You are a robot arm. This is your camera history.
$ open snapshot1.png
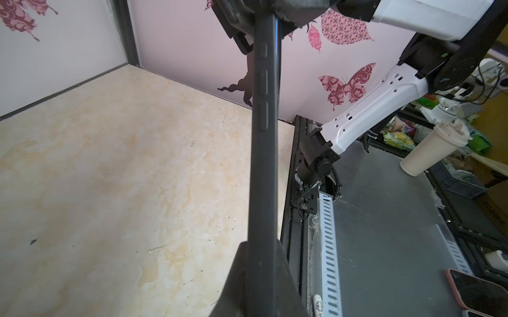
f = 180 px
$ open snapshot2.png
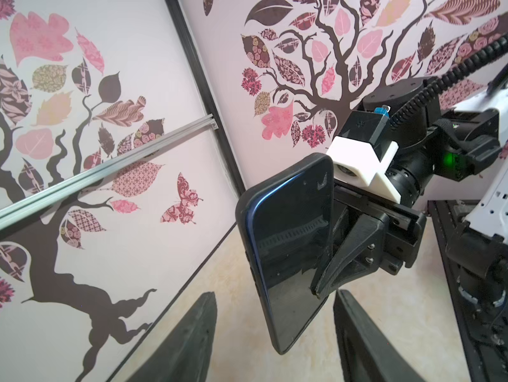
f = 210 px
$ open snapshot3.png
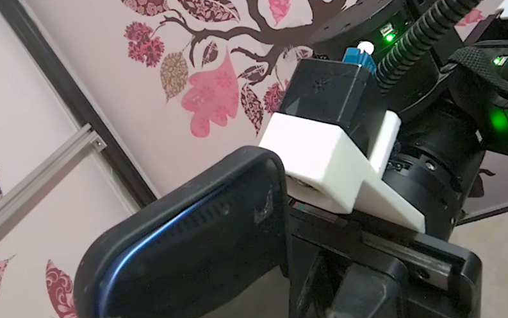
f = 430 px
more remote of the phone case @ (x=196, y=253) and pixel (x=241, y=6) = pixel (x=241, y=6)
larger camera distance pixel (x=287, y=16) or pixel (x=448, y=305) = pixel (x=287, y=16)
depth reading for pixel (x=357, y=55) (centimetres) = 17.6
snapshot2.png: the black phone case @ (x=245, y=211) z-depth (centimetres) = 10.7
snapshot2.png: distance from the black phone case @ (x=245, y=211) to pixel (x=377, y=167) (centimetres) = 11.0
